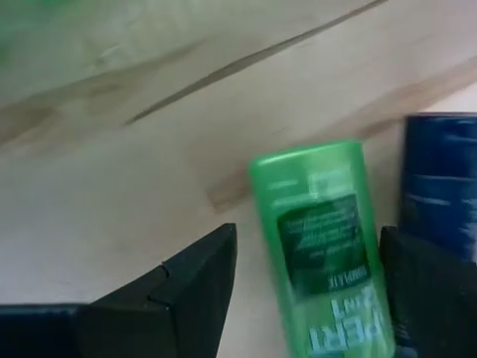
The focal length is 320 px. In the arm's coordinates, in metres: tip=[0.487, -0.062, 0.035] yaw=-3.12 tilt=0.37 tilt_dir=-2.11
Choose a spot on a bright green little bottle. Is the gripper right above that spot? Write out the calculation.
Bright green little bottle: at (319, 214)
Spot straight below the gripper: (309, 237)
Gap right in the image ~ 0.000 m
Gap up in the image ~ 0.009 m
Image right, in the arm's axes = (cos(yaw), sin(yaw)) = (cos(-3.12), sin(-3.12)) = (-1.000, -0.022)
Image up, in the arm's axes = (-sin(yaw), cos(yaw)) = (0.022, -1.000)
Move = gap right * image right + gap up * image up = 0.000 * (-1.000, -0.022) + 0.009 * (0.022, -1.000) = (0.000, -0.009) m
Target = tip + move = (0.487, -0.062) + (0.000, -0.009) = (0.487, -0.071) m
Distance to move = sqrt(0.000**2 + (-0.009)**2) = 0.009 m
Lined up (within 0.02 m)? 0.009 < 0.02, so yes
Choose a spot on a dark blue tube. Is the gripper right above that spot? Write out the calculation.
Dark blue tube: at (446, 179)
Spot straight below the gripper: (309, 237)
Gap right in the image ~ 0.037 m
Gap up in the image ~ 0.020 m
Image right, in the arm's axes = (cos(yaw), sin(yaw)) = (cos(-3.12), sin(-3.12)) = (-1.000, -0.022)
Image up, in the arm's axes = (-sin(yaw), cos(yaw)) = (0.022, -1.000)
Move = gap right * image right + gap up * image up = 0.037 * (-1.000, -0.022) + 0.020 * (0.022, -1.000) = (-0.037, -0.021) m
Target = tip + move = (0.487, -0.062) + (-0.037, -0.021) = (0.450, -0.083) m
Distance to move = sqrt((-0.037)**2 + (-0.021)**2) = 0.043 m
Lined up (within 0.02 m)? 0.043 >= 0.02, so no
